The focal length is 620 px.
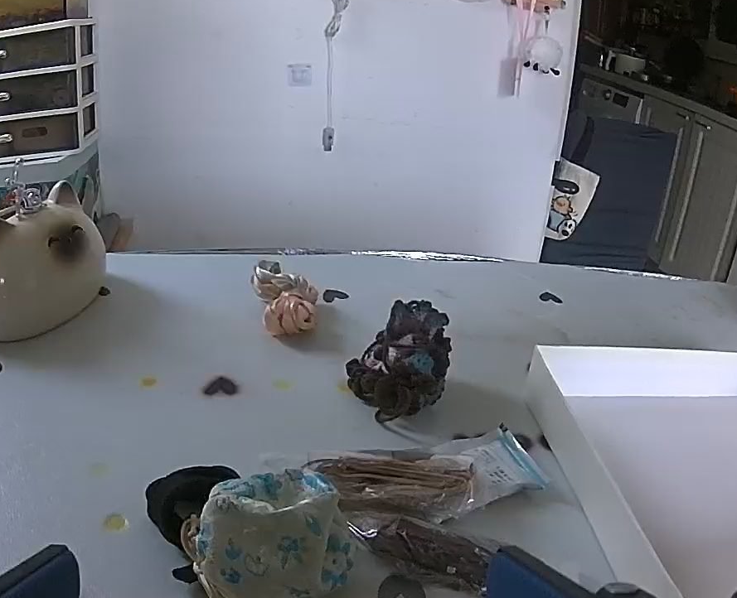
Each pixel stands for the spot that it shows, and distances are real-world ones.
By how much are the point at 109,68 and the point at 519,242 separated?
1.14 metres

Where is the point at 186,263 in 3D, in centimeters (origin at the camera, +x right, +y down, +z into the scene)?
(-20.8, -4.4, 69.5)

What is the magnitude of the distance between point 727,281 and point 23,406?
8.215 ft

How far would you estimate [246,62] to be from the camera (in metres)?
1.35

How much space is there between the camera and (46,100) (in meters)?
1.10

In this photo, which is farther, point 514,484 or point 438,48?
point 438,48

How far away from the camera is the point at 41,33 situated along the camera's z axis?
1.04 m

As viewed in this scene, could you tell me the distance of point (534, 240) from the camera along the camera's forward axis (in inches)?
66.08

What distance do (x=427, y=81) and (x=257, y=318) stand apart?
103.1 centimetres

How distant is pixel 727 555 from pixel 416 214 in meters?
1.28

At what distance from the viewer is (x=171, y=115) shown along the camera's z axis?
1380 mm

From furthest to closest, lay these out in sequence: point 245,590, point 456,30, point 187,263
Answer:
point 456,30
point 187,263
point 245,590

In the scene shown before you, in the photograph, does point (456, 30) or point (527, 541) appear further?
point (456, 30)

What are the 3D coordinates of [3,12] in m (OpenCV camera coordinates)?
(-0.711, -0.634, 1.024)

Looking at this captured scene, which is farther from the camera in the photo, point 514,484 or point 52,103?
point 52,103

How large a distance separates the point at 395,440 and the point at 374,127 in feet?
3.74

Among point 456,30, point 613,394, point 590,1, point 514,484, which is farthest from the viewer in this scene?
point 590,1

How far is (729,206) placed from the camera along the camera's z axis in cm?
220.2

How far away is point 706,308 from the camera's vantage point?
762 mm

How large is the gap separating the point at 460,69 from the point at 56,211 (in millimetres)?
1124

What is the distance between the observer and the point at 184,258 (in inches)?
27.80

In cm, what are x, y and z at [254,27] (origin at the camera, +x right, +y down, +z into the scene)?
(-23.7, -63.3, 131.4)

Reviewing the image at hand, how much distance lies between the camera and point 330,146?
4.831ft
